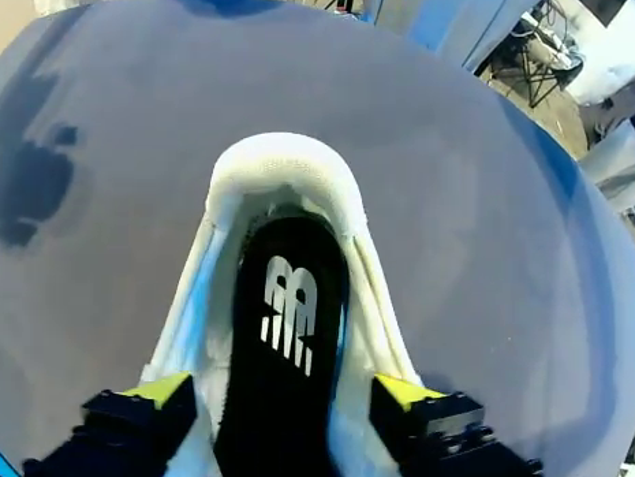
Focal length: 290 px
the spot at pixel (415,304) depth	7.6 inches
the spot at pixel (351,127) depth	8.9 inches
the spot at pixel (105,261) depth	6.8 inches
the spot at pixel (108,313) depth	6.4 inches
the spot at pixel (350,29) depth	10.5 inches
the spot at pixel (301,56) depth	9.6 inches
